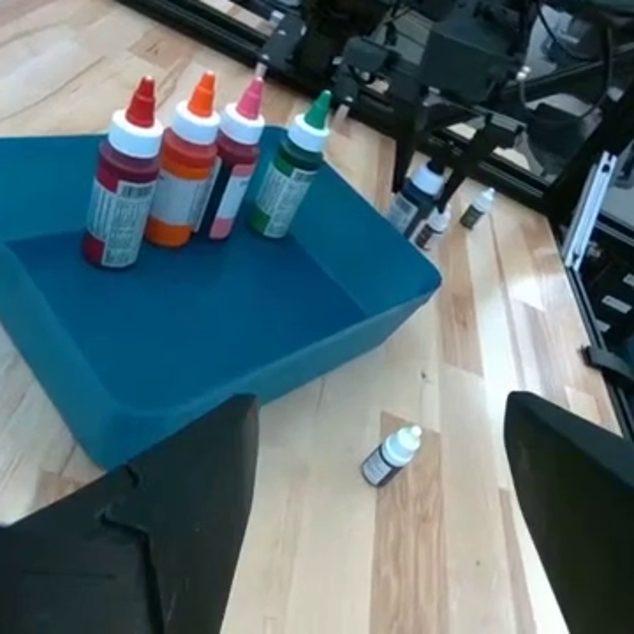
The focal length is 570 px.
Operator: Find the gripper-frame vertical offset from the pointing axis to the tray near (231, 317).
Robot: Down: 7.3 cm
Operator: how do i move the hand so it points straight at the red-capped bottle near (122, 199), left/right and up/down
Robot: Left: 13.3 cm, then up: 1.0 cm
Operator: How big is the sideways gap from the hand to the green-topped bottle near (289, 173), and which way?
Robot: Left: 4.5 cm
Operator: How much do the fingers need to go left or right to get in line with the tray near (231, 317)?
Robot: Left: 8.1 cm
